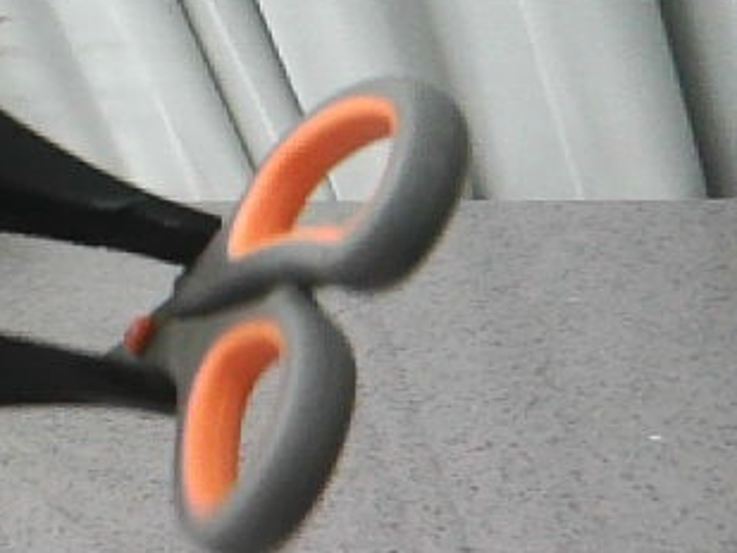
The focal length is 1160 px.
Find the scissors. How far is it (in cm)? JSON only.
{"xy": [239, 315], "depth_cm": 20.4}
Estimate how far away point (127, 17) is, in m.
0.841
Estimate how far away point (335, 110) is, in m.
0.197
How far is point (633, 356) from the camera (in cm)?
57.0
